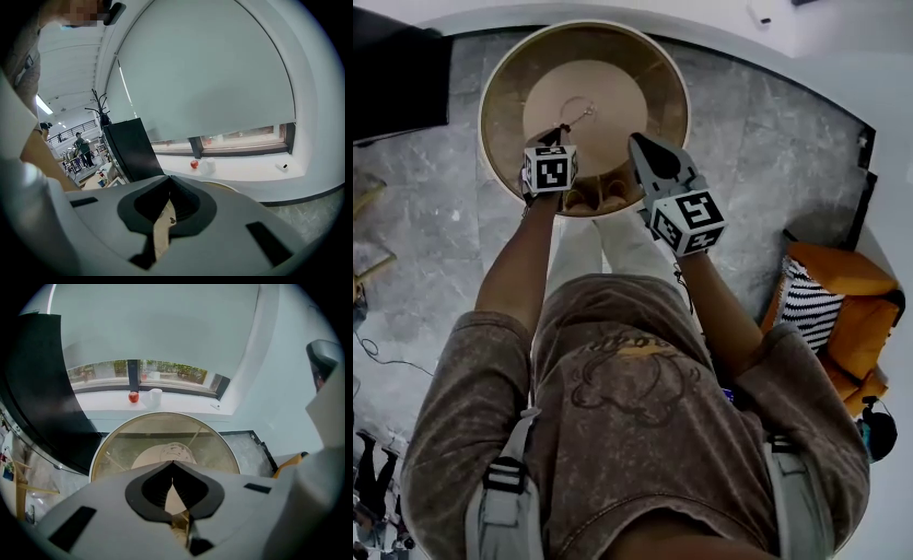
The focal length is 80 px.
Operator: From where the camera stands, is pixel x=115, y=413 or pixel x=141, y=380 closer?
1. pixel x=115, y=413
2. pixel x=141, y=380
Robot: 1
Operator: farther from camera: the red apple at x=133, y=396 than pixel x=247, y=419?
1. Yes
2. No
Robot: 2
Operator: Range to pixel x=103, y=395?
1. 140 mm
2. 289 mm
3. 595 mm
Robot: 3
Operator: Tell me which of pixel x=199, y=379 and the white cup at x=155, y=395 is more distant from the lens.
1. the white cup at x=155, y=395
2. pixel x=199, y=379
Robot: 2
